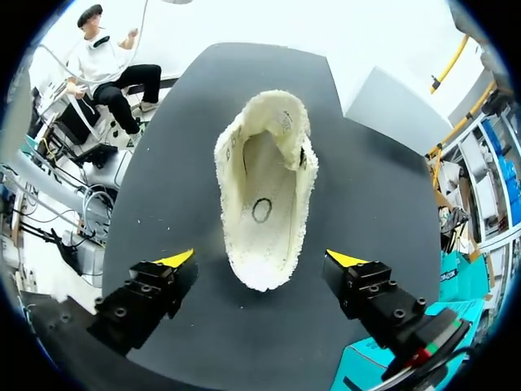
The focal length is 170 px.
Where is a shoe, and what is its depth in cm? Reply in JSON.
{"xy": [266, 162], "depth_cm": 23.5}
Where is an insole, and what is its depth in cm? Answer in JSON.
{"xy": [261, 244], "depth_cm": 19.2}
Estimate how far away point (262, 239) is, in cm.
19.5
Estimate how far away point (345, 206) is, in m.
0.233
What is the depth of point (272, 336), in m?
0.158
